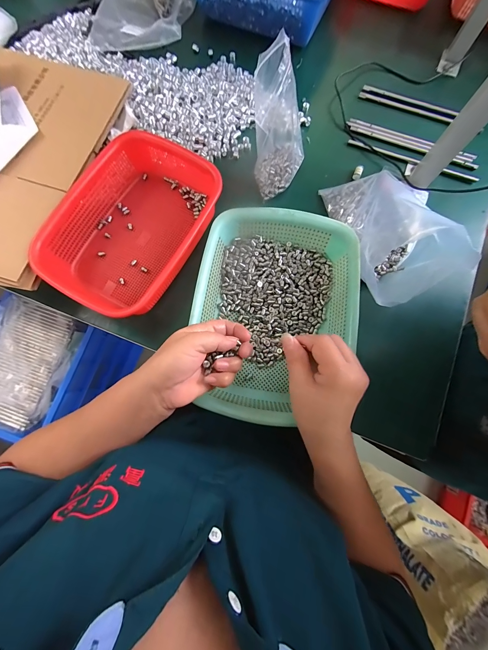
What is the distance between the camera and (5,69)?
48.3 centimetres

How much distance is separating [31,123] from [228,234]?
0.405 m

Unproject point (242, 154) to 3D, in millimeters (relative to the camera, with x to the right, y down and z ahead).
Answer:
(-4, -329, 505)

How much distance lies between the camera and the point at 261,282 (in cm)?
42.6

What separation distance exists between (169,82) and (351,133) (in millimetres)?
372

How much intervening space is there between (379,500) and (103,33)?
1.409 metres

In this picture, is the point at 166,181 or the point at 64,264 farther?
the point at 166,181

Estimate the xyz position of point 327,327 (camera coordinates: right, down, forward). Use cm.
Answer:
(13.2, 0.4, 41.5)

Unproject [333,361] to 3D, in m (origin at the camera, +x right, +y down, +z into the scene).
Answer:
(0.084, 0.035, 0.247)

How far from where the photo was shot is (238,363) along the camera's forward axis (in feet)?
1.013

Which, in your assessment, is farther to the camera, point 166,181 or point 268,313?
point 166,181

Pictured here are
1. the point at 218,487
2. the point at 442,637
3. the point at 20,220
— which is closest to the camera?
the point at 218,487

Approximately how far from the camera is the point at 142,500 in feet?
0.696

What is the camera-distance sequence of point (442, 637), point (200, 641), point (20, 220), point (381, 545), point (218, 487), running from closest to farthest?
point (200, 641) → point (218, 487) → point (381, 545) → point (20, 220) → point (442, 637)

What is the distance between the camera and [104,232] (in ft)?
1.529

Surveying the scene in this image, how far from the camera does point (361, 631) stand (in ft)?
0.563

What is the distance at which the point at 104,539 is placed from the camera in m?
0.178

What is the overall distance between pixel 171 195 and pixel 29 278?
26.6 cm

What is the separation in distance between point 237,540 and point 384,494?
0.910 meters

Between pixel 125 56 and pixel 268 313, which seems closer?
pixel 268 313

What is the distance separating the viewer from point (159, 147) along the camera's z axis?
442 mm

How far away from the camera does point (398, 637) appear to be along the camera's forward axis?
20.0 centimetres

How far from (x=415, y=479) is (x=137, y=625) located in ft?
4.164
